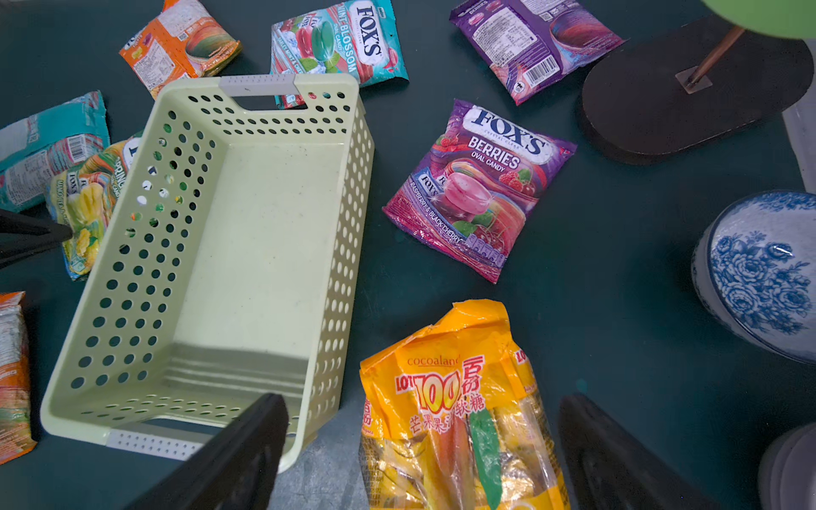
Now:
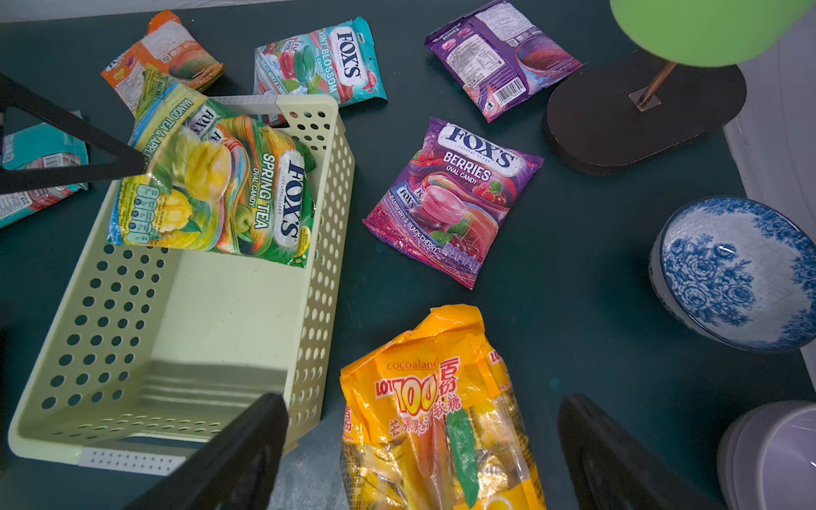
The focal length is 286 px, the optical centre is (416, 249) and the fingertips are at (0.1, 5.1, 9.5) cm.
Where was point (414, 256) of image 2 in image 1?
[436, 247]
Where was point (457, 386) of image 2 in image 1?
[480, 385]
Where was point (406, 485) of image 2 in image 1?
[427, 482]
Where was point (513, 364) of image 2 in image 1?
[539, 364]
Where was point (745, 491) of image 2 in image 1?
out of view
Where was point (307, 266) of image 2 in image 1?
[327, 256]
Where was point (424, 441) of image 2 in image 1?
[446, 440]
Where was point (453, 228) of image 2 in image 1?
[477, 219]
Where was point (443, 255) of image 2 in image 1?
[467, 247]
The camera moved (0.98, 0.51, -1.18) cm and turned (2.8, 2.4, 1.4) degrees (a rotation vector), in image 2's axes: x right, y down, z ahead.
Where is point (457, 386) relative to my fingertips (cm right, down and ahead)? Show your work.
Match in image 1: (480, 385)
Lens distortion: small
With the camera's turn undone = (480, 385) rotated by (-2.8, -2.4, -1.4) degrees = (472, 400)
Disparity in x = 472 - 457 = 15 px
Pixels from centre = 472 - 416 = 56 px
Depth = (focal length · move right - pixels from centre · move ahead) / disparity = (286 · 0.98 - 56 · (-1.18)) / 15 = (280.28 - (-66.08)) / 15 = 346.36 / 15 = 23.1 cm
Right of the camera ≈ 3.3 cm
Down from the camera ≈ 10.3 cm
Offset = (right, down, depth) - fingertips = (3.3, 10.3, 23.1) - (0.1, 5.1, 9.5) = (3.2, 5.2, 13.6) cm
Between the fingers? no
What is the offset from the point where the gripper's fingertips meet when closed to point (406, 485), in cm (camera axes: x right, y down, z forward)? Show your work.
Match in image 1: (427, 482)
Lens distortion: small
With the camera's turn undone = (427, 482) rotated by (-2.8, -2.4, -1.4) degrees = (421, 506)
Disparity in y = 506 - 485 = 21 px
Pixels from centre = 506 - 249 = 257 px
Depth = (focal length · move down - pixels from centre · move ahead) / disparity = (286 · 0.51 - 257 · (-1.18)) / 21 = (145.86 - (-303.26)) / 21 = 449.12 / 21 = 21.4 cm
Right of the camera ≈ -0.7 cm
Down from the camera ≈ 16.5 cm
Offset = (right, down, depth) - fingertips = (-0.7, 16.5, 21.4) - (0.1, 5.1, 9.5) = (-0.8, 11.4, 11.9) cm
Between the fingers? no
